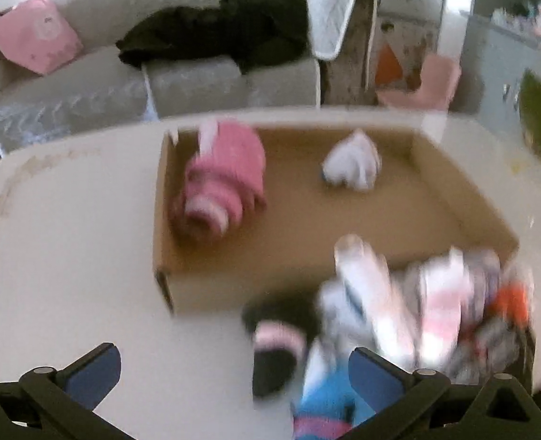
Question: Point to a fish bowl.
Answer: fish bowl not found

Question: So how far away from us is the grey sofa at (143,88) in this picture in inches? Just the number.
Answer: 40.7

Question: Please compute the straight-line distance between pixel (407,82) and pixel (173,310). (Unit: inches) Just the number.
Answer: 64.1

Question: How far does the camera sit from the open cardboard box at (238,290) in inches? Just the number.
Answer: 9.8

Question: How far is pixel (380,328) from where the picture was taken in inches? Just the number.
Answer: 7.7

